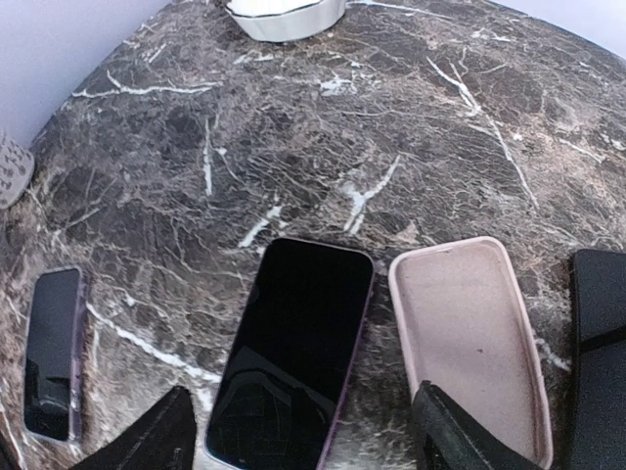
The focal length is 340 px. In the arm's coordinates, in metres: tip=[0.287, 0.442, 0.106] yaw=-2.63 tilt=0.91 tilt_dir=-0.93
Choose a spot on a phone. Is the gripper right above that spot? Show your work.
Phone: pixel (284, 384)
Going straight down, the gripper lands at: (331, 397)
Gap right in the image: about -0.027 m
Gap up in the image: about 0.007 m
Image right, in the arm's axes = (cos(yaw), sin(yaw)) = (cos(-2.63), sin(-2.63)) = (-0.872, -0.490)
Image up, in the arm's axes = (-sin(yaw), cos(yaw)) = (0.490, -0.872)
Move = gap right * image right + gap up * image up = -0.027 * (-0.872, -0.490) + 0.007 * (0.490, -0.872) = (0.027, 0.007) m
Goal = tip + move = (0.287, 0.442) + (0.027, 0.007) = (0.314, 0.449) m
Distance to move = sqrt(0.027^2 + 0.007^2) = 0.028 m
Lined up (within 0.02 m)? 0.028 >= 0.02, so no
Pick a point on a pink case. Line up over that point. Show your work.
Pink case: pixel (464, 325)
Going straight down, the gripper lands at: (331, 397)
Gap right in the image: about 0.078 m
Gap up in the image: about 0.034 m
Image right, in the arm's axes = (cos(yaw), sin(yaw)) = (cos(-2.63), sin(-2.63)) = (-0.872, -0.490)
Image up, in the arm's axes = (-sin(yaw), cos(yaw)) = (0.490, -0.872)
Move = gap right * image right + gap up * image up = 0.078 * (-0.872, -0.490) + 0.034 * (0.490, -0.872) = (-0.051, -0.068) m
Goal = tip + move = (0.287, 0.442) + (-0.051, -0.068) = (0.236, 0.374) m
Distance to move = sqrt((-0.051)^2 + (-0.068)^2) = 0.085 m
Lined up already (within 0.02 m)? 0.085 >= 0.02, so no
